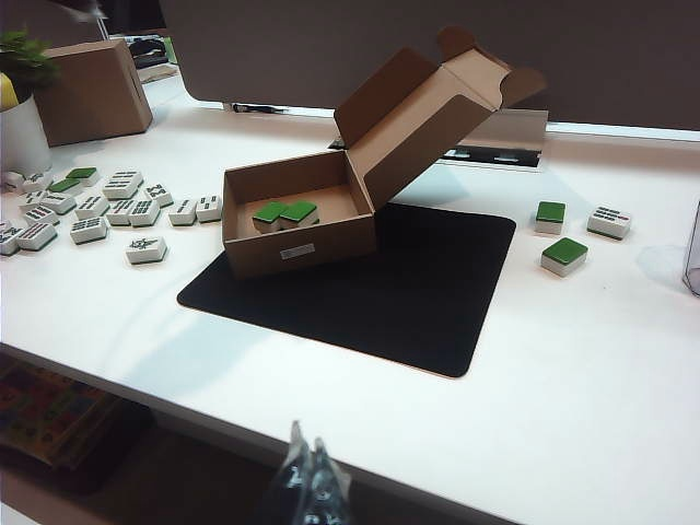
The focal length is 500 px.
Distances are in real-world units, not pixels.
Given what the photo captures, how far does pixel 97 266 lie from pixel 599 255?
659 mm

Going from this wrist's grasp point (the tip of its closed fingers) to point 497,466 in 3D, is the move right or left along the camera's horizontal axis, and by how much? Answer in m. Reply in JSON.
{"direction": "right", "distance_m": 0.124}

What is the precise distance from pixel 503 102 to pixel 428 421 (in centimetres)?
34.7

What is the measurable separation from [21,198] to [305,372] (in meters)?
0.697

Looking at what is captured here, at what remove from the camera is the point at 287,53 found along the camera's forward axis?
97.9 cm

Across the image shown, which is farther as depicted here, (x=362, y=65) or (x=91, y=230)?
(x=362, y=65)

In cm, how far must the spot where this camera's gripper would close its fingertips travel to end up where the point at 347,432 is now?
37.0

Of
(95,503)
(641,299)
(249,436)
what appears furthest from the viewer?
(95,503)

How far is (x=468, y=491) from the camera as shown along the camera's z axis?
0.394m

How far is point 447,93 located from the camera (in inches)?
25.97

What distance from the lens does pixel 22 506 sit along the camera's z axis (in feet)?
3.994

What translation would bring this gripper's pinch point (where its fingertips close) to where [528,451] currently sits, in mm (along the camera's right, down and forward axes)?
(152, 121, 320)

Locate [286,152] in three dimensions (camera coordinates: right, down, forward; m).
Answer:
(-0.132, -0.203, 0.932)

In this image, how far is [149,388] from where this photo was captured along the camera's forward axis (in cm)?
51.0

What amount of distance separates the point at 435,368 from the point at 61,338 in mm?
433

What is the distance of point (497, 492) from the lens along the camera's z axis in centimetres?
39.1

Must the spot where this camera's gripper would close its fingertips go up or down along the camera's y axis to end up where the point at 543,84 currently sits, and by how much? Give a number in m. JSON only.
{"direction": "up", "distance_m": 0.227}

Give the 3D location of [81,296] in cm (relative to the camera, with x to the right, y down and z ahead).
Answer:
(-35.3, 4.6, 64.2)

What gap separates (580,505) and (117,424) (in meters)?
1.216

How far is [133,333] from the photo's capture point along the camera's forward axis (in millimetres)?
578

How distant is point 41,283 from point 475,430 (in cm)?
59.3

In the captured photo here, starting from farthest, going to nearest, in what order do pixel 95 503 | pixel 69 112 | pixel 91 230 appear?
pixel 95 503 > pixel 69 112 > pixel 91 230

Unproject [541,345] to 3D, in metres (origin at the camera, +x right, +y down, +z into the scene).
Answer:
(0.187, 0.085, 0.503)

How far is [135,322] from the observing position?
592 mm

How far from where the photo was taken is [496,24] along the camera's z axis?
802mm

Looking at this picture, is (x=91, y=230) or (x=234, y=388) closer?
(x=234, y=388)

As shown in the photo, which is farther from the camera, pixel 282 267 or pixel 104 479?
pixel 104 479
